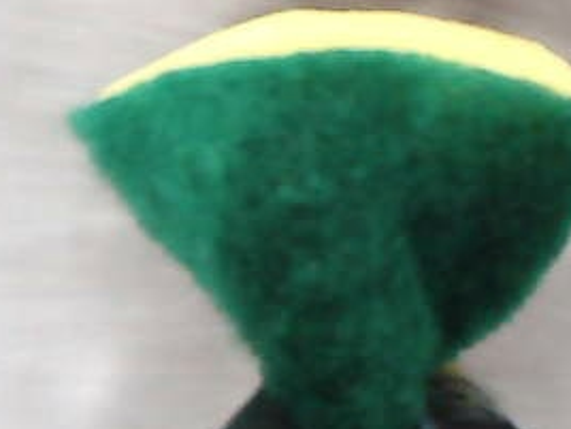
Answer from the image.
Which is the more distant of point x=218, y=65 and point x=567, y=385?
Point x=567, y=385
Estimate the camera's range to point x=41, y=353. In centimetres, please.
15.4 cm
How much distance separates the camera from point x=514, y=48? In centimetres, please.
11.7 cm
Depth of point x=427, y=427 from the viewer? In centimetres, please.
10.0 cm
